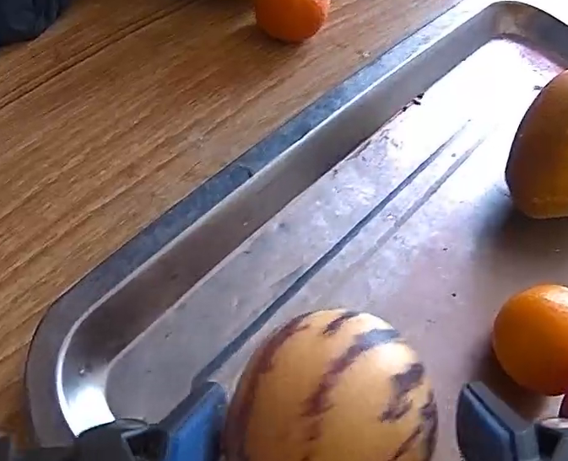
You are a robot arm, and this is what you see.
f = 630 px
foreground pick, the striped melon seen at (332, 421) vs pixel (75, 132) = striped melon seen at (332, 421)
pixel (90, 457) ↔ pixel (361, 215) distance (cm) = 14.9
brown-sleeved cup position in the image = not in the image
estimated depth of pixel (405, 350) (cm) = 12.8
